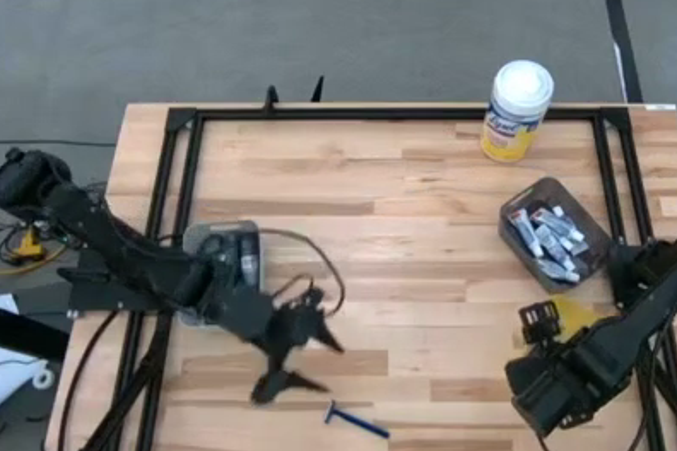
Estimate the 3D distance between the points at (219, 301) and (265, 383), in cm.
14.0
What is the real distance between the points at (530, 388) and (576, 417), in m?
0.139
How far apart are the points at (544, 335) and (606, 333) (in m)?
0.188
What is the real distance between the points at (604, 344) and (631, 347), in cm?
2.9
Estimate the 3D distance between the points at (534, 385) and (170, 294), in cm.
48.6
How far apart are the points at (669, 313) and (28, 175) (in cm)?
80.2
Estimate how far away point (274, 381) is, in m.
0.724
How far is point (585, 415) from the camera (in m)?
0.779
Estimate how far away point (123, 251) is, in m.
0.697
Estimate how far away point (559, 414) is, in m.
0.673
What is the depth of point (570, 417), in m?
0.777
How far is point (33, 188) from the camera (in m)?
0.705
